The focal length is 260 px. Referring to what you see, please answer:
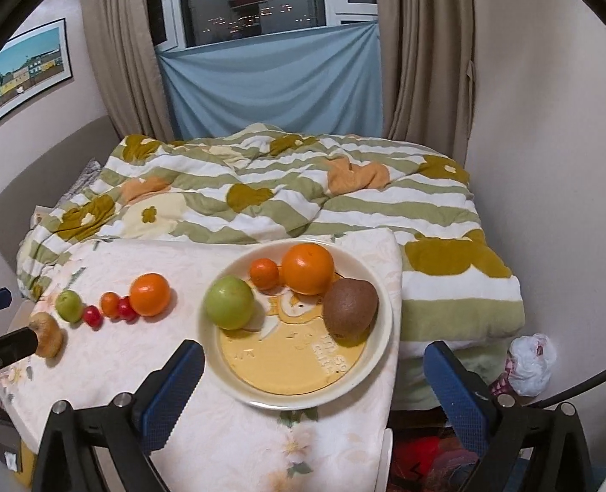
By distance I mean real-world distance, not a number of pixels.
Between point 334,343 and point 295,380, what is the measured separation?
54 mm

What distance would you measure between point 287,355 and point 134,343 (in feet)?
0.67

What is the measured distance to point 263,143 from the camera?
1.11 meters

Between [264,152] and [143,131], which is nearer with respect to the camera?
[264,152]

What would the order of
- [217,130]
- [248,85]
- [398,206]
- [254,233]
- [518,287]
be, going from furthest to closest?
[217,130]
[248,85]
[398,206]
[254,233]
[518,287]

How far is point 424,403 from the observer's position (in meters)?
0.48

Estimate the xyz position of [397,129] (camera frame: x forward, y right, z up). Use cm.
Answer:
(118.0, 46.9, 60.1)

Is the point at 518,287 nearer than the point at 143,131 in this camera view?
Yes

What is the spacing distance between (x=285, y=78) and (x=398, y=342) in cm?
147.1

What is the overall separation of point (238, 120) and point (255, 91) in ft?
0.72

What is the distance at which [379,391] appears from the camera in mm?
197

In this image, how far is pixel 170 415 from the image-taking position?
68 mm

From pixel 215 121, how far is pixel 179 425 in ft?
5.49

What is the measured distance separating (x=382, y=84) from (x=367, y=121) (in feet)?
0.91

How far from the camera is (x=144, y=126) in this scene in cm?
132.6

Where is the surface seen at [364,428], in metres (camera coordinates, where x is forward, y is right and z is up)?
(0.176, 0.051, -0.152)

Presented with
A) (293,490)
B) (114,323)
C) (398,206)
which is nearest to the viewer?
(293,490)

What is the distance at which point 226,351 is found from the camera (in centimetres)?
24.8

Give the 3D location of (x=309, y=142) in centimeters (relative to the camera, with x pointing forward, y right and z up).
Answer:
(108.4, 2.7, 45.3)

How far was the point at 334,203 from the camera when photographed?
0.78 metres

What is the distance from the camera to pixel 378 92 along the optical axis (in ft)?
4.01

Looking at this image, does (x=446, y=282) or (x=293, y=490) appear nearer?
(x=293, y=490)

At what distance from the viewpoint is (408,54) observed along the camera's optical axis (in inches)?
34.96
